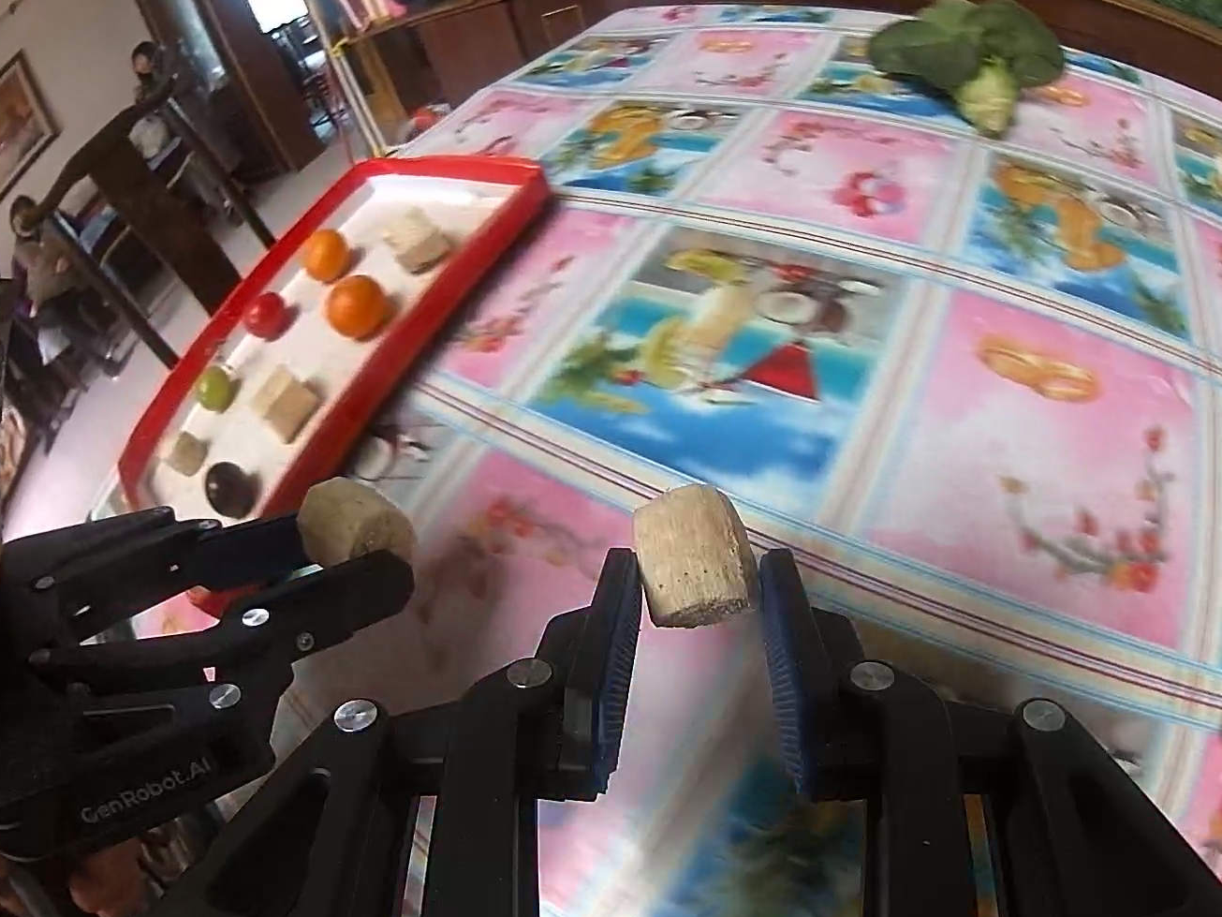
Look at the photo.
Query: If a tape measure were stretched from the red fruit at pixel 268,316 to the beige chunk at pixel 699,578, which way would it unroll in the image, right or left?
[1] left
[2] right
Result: [2] right
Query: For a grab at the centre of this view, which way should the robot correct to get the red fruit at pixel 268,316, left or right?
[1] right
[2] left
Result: [2] left
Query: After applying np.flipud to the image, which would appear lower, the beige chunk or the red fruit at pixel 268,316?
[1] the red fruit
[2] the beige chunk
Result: [1] the red fruit
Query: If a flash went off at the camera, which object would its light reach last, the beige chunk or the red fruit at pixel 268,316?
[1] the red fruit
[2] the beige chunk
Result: [1] the red fruit
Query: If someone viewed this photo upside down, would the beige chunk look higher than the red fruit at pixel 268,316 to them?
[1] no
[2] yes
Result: [2] yes
